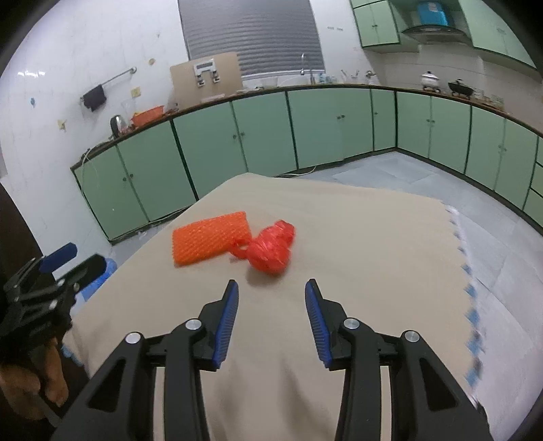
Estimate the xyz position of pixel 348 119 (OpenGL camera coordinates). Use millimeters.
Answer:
(719, 1040, -1647)

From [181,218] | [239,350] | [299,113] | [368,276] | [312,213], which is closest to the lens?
[239,350]

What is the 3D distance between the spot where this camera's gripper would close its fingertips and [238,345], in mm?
111

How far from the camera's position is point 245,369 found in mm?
171

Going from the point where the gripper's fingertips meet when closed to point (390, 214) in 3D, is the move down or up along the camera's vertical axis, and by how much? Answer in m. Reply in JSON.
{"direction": "up", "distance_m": 0.065}

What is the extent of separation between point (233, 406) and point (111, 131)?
218.2cm

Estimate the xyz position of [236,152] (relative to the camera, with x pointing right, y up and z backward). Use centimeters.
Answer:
(-26.2, 59.4, -149.4)

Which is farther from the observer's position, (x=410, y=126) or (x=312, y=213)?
(x=410, y=126)

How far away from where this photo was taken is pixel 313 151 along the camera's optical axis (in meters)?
1.704

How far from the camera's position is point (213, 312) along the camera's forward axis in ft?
0.294

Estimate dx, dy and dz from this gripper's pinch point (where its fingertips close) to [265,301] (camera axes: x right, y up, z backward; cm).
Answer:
(-0.8, -4.6, -10.7)

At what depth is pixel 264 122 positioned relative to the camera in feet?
4.726

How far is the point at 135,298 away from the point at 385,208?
44.6cm

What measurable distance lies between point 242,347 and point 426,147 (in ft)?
7.958

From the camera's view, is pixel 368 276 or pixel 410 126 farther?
pixel 410 126

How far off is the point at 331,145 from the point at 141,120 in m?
1.577

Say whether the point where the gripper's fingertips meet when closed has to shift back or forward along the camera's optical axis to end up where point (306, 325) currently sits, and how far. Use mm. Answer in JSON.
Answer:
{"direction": "forward", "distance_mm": 71}

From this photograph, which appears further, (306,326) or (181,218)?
(181,218)

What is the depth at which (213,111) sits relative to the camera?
126.9cm

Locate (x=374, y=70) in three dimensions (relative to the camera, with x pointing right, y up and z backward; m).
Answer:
(1.392, 2.165, -1.930)

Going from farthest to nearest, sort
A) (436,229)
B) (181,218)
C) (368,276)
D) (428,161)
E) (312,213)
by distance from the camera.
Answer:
1. (428,161)
2. (181,218)
3. (312,213)
4. (436,229)
5. (368,276)

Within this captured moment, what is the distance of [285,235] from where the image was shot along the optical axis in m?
0.283

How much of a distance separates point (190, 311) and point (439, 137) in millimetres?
2370

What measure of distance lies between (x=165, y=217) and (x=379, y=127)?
226.6 cm

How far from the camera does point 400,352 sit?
0.058m

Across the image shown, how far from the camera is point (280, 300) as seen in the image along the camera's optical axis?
23.3 centimetres

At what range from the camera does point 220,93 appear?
138.0 centimetres
